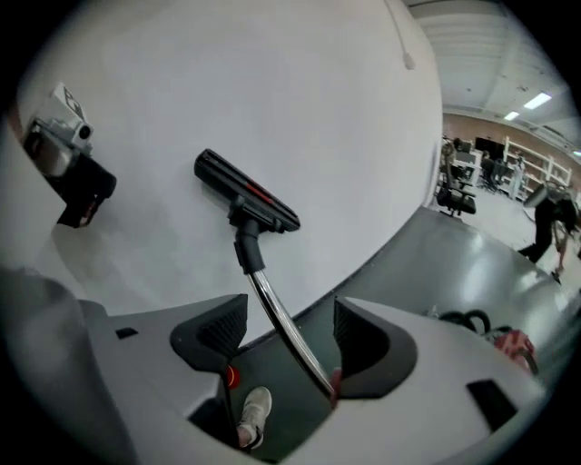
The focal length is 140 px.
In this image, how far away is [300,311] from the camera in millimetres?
633

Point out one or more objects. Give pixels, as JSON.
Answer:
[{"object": "wand", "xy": [282, 318]}, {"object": "nozzle", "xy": [246, 192]}]
